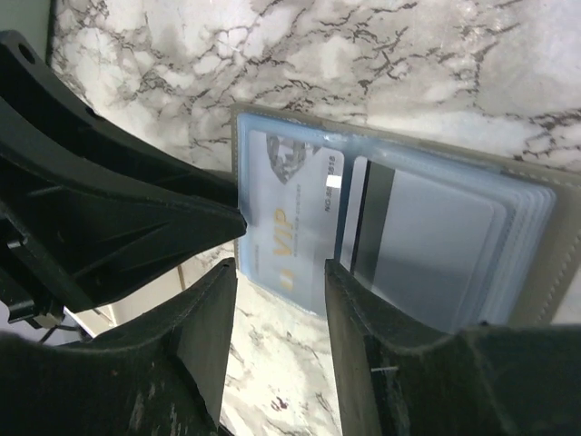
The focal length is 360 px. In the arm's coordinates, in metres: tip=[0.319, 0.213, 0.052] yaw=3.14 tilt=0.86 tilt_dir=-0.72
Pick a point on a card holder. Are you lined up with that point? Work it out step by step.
Card holder: at (517, 259)
Going straight down, the gripper lands at: (318, 246)
Offset right in the picture ≈ 0.080 m
Offset up in the picture ≈ 0.019 m (measured parallel to the ground, though from here the point appears below the landing spot)
Picture right, in the arm's axes = (cos(yaw), sin(yaw)) = (cos(3.14), sin(3.14)) = (-1.000, 0.002)
Picture up, in the arm's axes = (-sin(yaw), cos(yaw)) = (-0.002, -1.000)
Move = offset right · picture right + offset up · picture up = 0.080 · (-1.000, 0.002) + 0.019 · (-0.002, -1.000) = (-0.080, -0.019) m
Goal = tip + move = (0.319, 0.213) + (-0.080, -0.019) = (0.239, 0.194) m
Distance to move = √((-0.080)² + (-0.019)²) = 0.082 m
Lined up (within 0.02 m)? 0.082 ≥ 0.02, so no
